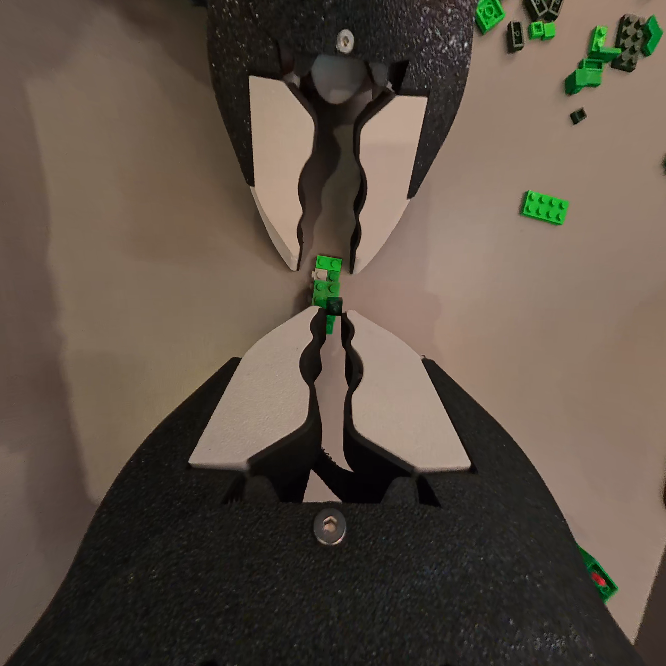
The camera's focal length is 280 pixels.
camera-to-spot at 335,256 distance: 7.3in
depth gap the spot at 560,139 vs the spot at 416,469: 5.2in
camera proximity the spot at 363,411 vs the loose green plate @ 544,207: the spot at 363,411
